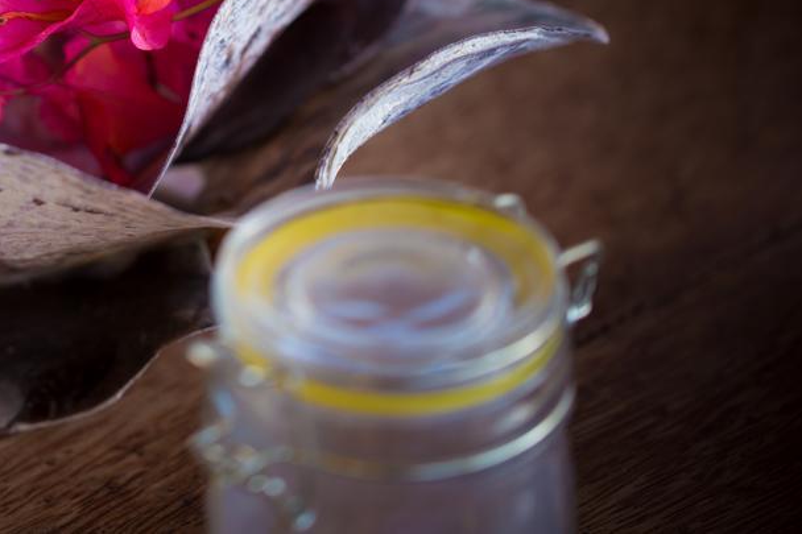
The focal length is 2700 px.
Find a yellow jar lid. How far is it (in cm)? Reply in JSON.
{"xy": [392, 294], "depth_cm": 45.7}
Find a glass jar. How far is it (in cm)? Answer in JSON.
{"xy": [392, 365], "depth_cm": 44.4}
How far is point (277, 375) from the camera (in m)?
0.451
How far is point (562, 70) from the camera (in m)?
0.697
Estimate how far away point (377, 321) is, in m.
0.452
